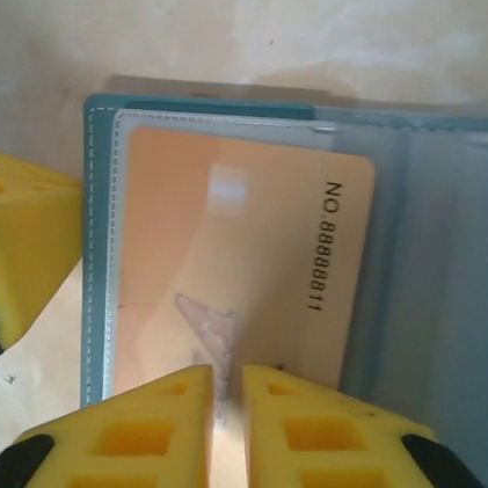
Am I, at my fingertips, closer than 0.4 inches to the orange credit card at 226,268? Answer in JSON.
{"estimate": false}
